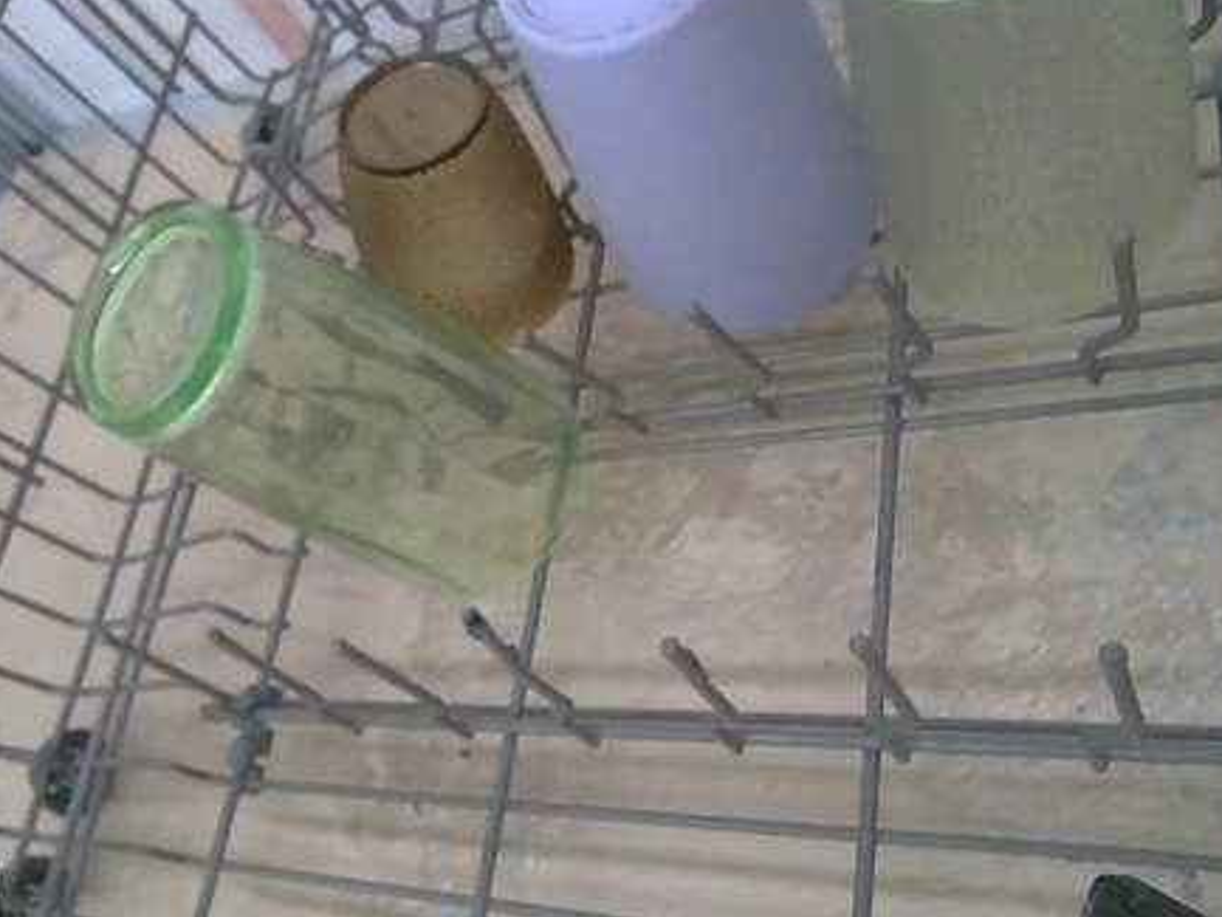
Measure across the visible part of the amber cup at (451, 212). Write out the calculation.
Real size ~ 9.6 cm
Endpoints: (379, 67), (515, 340)
Size in pixels = sqrt((515 - 379)**2 + (340 - 67)**2) = 305 px
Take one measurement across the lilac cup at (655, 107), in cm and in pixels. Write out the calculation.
Real size ~ 6.9 cm
Endpoints: (562, 150), (822, 32)
Size in pixels = sqrt((822 - 562)**2 + (150 - 32)**2) = 286 px
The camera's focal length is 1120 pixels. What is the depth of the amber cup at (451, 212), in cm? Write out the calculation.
Distance from the camera = focal length * real size / size in pixels = 1120 * 9.6 / 305 = 35.3 cm
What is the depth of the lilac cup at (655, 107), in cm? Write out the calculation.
Distance from the camera = focal length * real size / size in pixels = 1120 * 6.9 / 286 = 27.0 cm
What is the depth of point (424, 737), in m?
0.40
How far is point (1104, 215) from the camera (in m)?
0.26
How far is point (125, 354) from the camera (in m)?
0.27
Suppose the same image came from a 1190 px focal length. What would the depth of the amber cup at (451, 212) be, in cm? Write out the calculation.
Distance from the camera = focal length * real size / size in pixels = 1190 * 9.6 / 305 = 37.5 cm
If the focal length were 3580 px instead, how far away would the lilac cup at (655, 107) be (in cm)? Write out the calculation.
Distance from the camera = focal length * real size / size in pixels = 3580 * 6.9 / 286 = 86.4 cm
